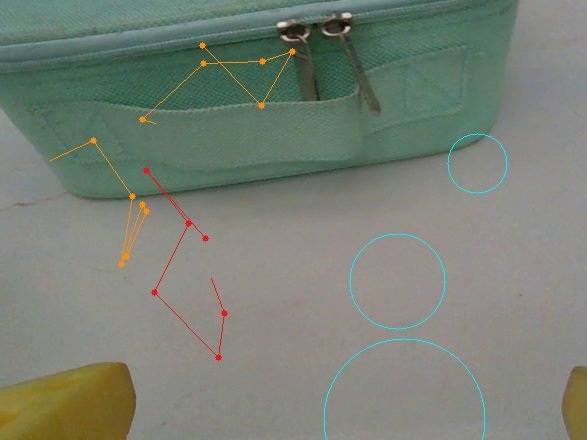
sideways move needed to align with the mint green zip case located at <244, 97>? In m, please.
left: 0.043m
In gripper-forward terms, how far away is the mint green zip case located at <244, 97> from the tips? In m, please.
roughly 0.117m
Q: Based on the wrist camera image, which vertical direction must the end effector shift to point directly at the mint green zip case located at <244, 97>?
up
